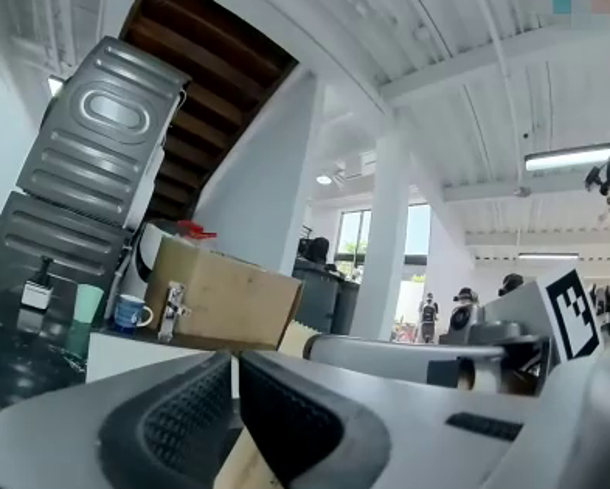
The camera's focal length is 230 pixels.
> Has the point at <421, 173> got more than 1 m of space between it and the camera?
yes
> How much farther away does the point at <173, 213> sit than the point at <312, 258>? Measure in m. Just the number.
0.71
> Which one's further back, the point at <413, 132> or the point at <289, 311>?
point at <413, 132>
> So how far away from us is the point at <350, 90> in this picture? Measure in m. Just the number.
1.67
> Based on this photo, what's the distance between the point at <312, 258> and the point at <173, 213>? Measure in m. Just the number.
1.77
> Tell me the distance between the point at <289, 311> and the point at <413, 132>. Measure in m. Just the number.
2.20
